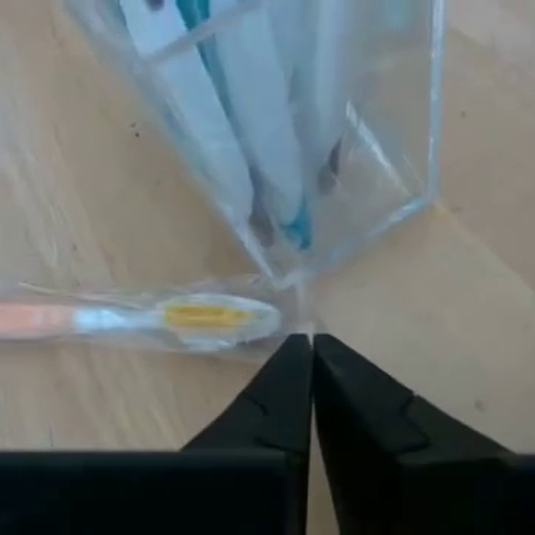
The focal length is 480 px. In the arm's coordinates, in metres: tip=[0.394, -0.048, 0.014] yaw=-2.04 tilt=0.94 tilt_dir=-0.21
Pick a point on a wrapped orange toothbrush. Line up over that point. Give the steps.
Wrapped orange toothbrush: pixel (39, 315)
Going straight down, the gripper lands at: (324, 372)
Offset right in the image: about -0.094 m
Offset up in the image: about 0.028 m
Image right, in the arm's axes = (cos(yaw), sin(yaw)) = (cos(-2.04), sin(-2.04)) = (-0.452, -0.892)
Image up, in the arm's axes = (-sin(yaw), cos(yaw)) = (0.892, -0.452)
Move = offset right * image right + offset up * image up = -0.094 * (-0.452, -0.892) + 0.028 * (0.892, -0.452) = (0.067, 0.071) m
New position = tip + move = (0.394, -0.048) + (0.067, 0.071) = (0.461, 0.023) m
Distance to move = sqrt(0.067^2 + 0.071^2) = 0.098 m
Lined up to begin with (within 0.02 m)? 0.098 >= 0.02, so no
